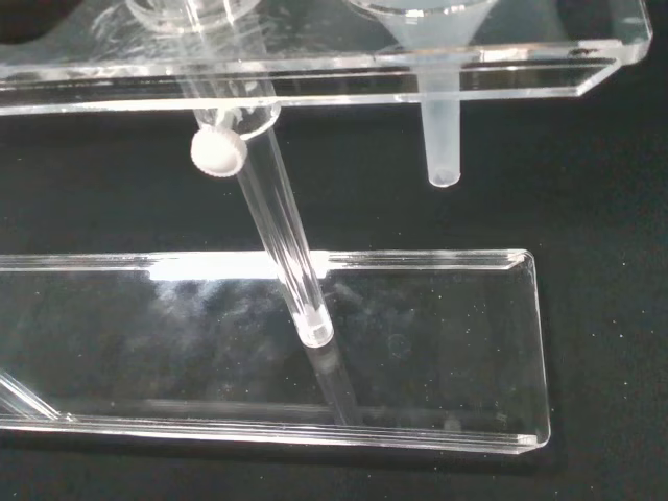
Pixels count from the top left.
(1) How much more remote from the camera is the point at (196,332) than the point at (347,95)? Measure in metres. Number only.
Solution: 0.172
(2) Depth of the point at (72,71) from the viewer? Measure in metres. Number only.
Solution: 0.138
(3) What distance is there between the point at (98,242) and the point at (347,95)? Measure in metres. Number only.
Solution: 0.259
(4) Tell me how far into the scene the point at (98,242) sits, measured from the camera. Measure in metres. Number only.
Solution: 0.354
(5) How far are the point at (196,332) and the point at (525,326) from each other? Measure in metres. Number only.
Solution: 0.152
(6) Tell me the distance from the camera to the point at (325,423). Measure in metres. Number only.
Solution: 0.269
